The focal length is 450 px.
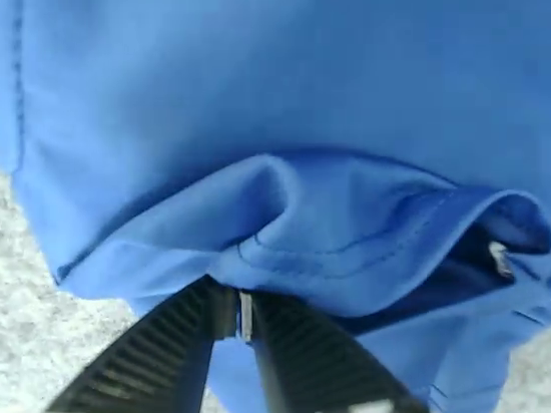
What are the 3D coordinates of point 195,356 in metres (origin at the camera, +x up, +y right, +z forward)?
(-0.032, -0.017, 0.098)

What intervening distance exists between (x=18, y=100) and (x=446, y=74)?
0.103 metres

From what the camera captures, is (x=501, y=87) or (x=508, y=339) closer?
(x=501, y=87)

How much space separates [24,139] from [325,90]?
7.5 centimetres

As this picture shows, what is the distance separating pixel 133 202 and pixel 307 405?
0.221 feet

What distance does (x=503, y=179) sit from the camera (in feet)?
0.432

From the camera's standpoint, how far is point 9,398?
0.180 m

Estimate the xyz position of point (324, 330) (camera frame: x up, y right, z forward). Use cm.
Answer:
(-2.8, 1.1, 10.3)

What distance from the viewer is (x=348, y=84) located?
113 mm

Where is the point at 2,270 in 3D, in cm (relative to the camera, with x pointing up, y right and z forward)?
(-2.0, -8.6, 14.2)

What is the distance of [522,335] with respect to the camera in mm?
157

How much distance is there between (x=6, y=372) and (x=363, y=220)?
0.485ft

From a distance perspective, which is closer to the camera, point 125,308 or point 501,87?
point 501,87

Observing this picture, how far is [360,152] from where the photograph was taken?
12.2 centimetres

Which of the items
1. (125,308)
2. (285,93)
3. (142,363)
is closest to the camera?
(142,363)

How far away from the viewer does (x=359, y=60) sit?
11.0 cm

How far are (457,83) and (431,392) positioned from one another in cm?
11.0

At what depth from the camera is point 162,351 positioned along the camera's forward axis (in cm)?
9.5

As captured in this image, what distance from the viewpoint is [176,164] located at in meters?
0.117

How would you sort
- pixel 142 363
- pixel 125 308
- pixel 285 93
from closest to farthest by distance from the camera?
pixel 142 363 < pixel 285 93 < pixel 125 308

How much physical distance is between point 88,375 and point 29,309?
82 mm

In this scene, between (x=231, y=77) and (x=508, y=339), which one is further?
(x=508, y=339)

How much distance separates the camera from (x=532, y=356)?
18.8 centimetres
